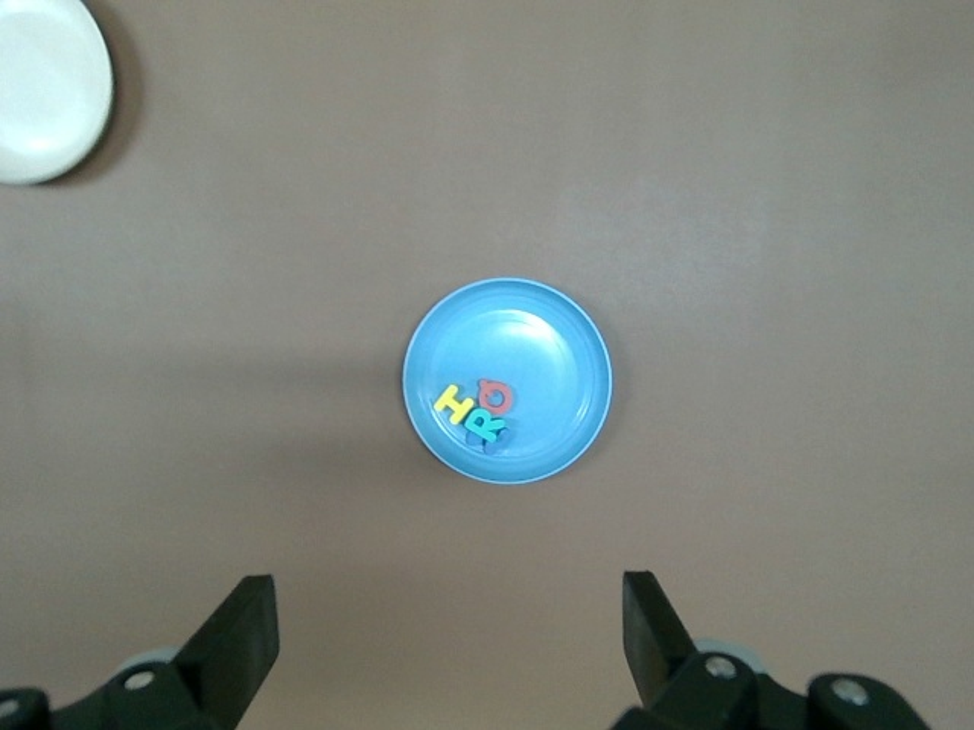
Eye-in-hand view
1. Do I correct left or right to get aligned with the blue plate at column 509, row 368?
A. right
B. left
A. right
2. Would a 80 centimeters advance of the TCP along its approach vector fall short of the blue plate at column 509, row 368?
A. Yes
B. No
B. No
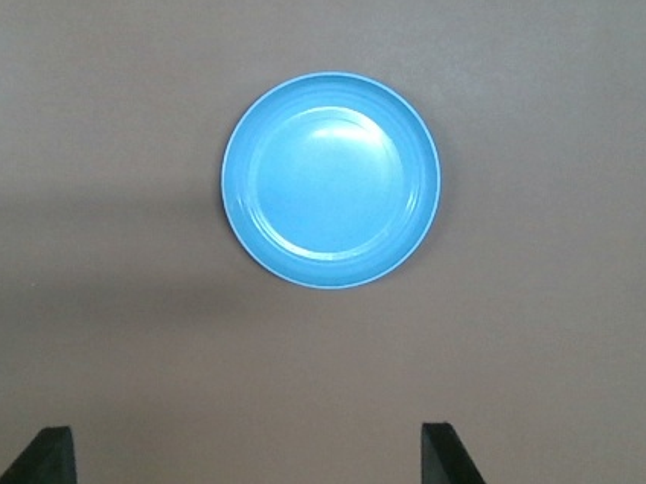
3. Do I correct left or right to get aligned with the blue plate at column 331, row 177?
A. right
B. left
A. right
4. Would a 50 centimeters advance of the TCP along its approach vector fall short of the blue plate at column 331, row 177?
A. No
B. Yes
A. No
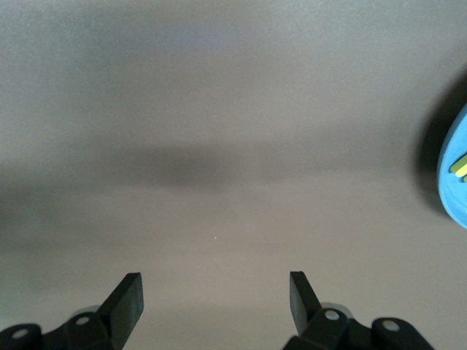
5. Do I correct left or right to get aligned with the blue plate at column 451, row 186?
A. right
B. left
A. right
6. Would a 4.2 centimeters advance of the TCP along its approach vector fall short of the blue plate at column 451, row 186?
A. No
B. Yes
B. Yes
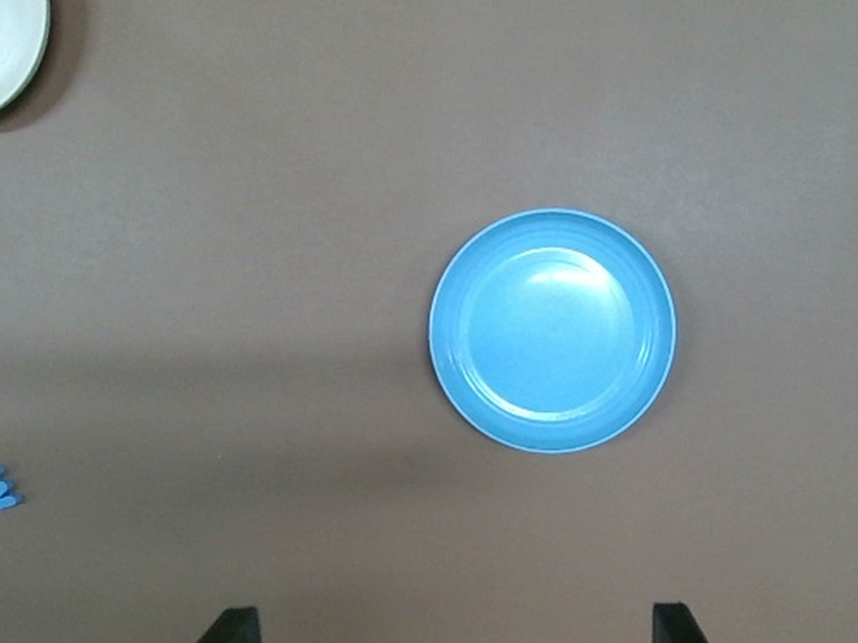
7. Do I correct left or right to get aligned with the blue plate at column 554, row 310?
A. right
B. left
A. right
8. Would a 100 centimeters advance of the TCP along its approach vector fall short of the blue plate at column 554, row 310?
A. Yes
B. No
B. No
